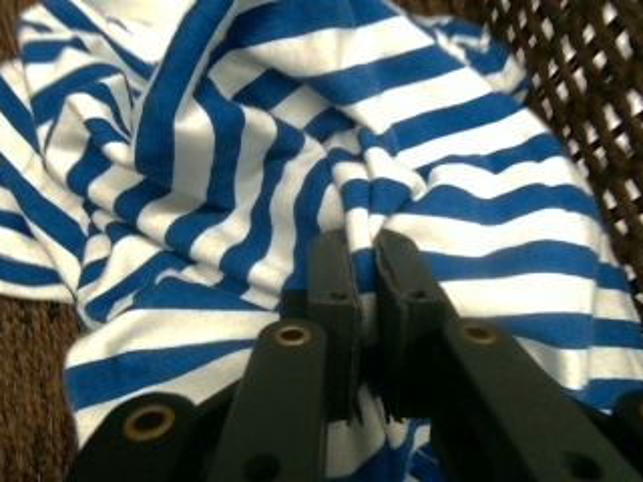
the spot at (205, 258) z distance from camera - 12.5 cm
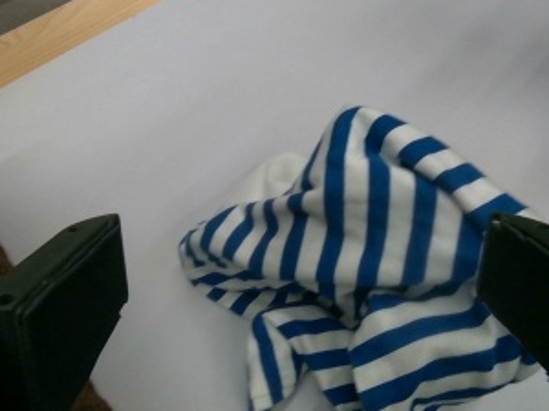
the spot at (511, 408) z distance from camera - 24.0 cm
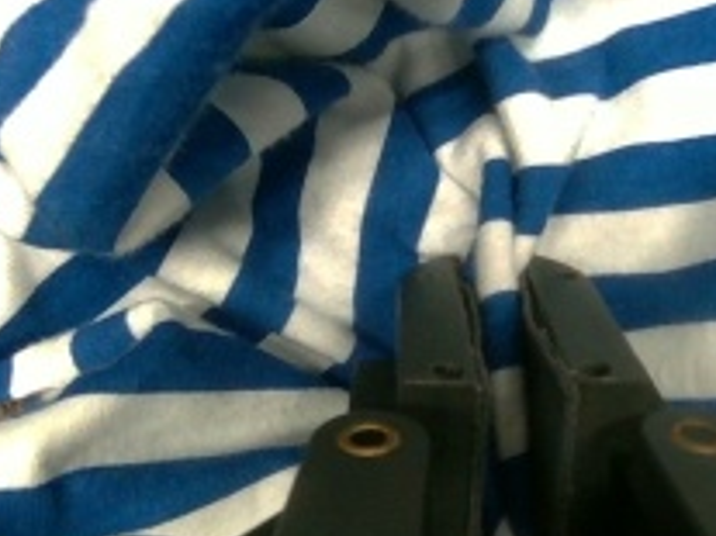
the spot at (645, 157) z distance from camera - 9.8 cm
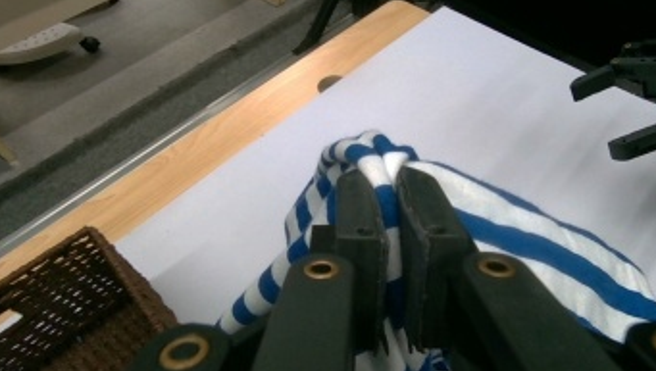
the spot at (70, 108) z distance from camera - 147.6 cm
